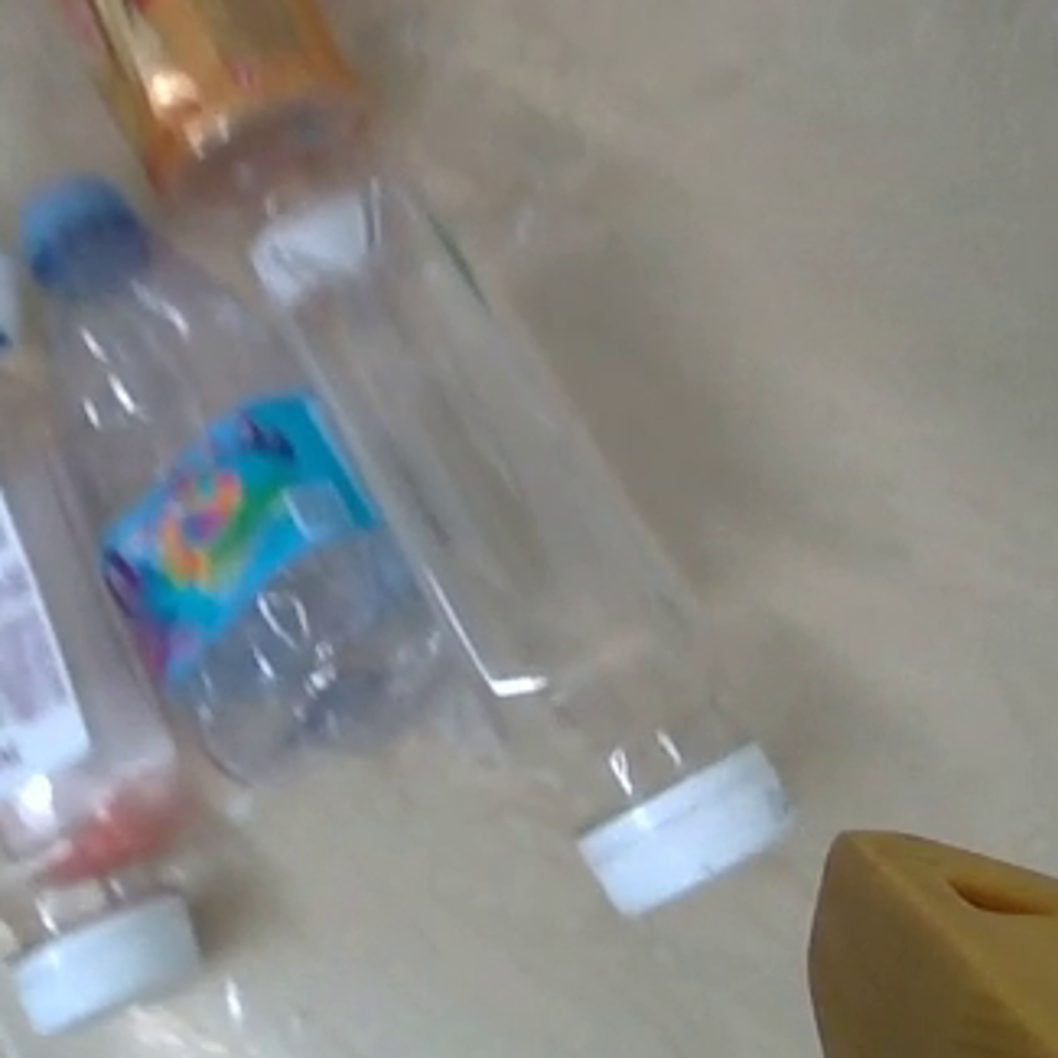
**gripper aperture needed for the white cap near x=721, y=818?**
1.7 centimetres.

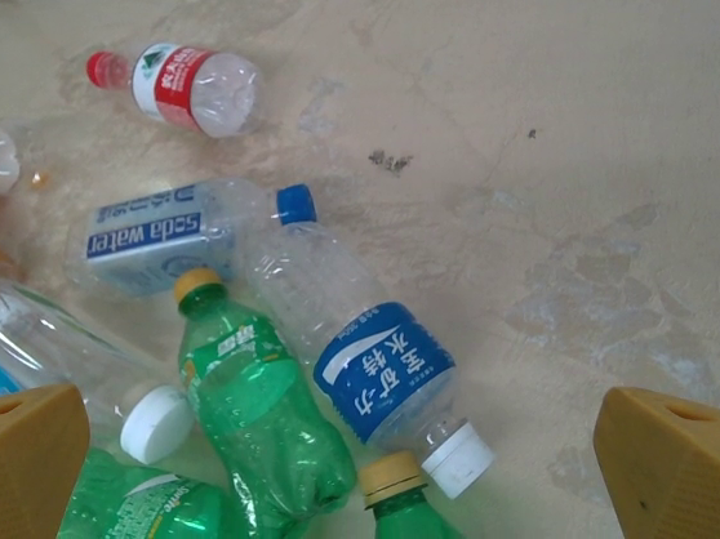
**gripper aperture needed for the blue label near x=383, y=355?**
5.8 centimetres.

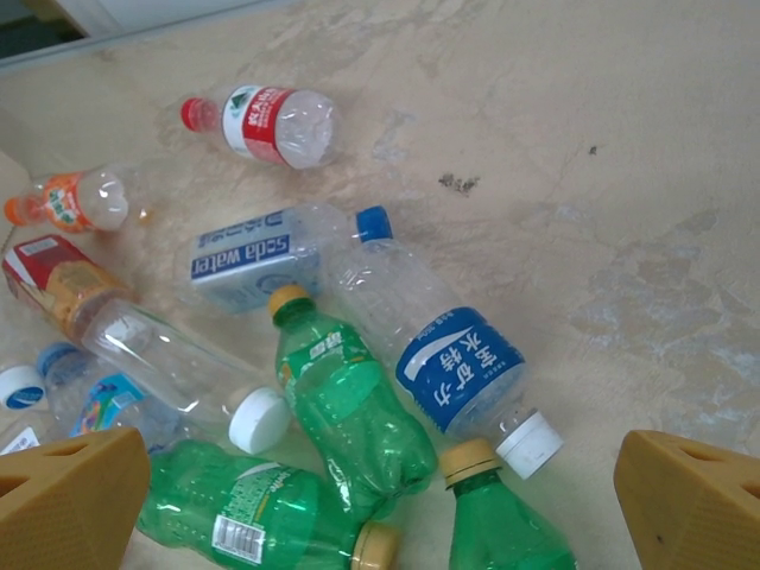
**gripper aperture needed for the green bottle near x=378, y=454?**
5.6 centimetres.

